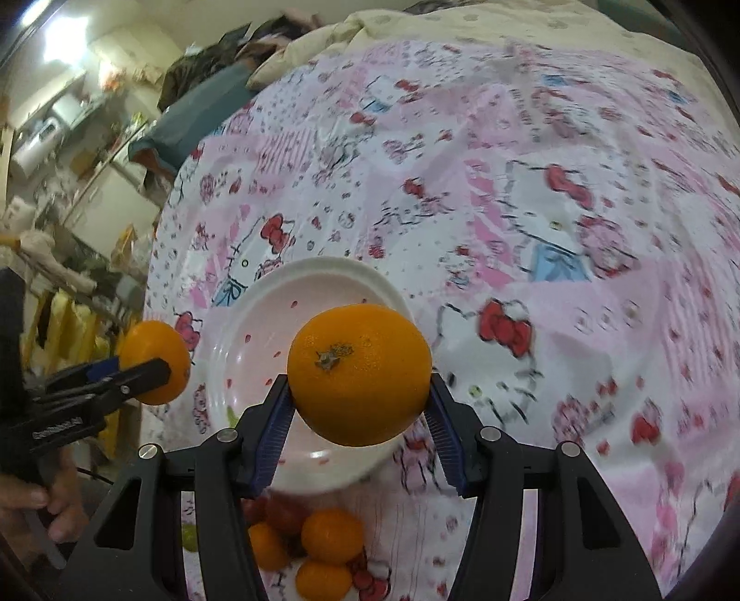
Check whether the distance from the camera to point 450,365 exceeds 310 mm. Answer: Nope
Farther one, point 265,384 or point 383,330? Answer: Point 265,384
When you look at this photo, can you tell me which of the two, point 520,272 or point 400,179, is positioned farther away from the camera that took it? Answer: Point 400,179
